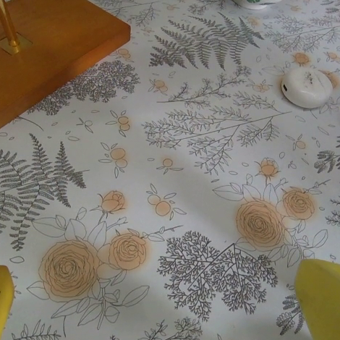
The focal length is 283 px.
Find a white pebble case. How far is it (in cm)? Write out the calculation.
Pixel: (306, 87)
Edge pixels: (284, 75), (328, 98)
Size in the image = √((328 − 284)² + (98 − 75)²) = 50 px
Real size ≈ 4.9 cm
Distance from the camera = focal length × real size ÷ size in the image = 283 × 4.9 ÷ 50 = 27.7 cm
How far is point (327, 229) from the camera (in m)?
0.226
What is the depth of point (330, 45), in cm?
35.5
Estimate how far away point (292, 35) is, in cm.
35.7
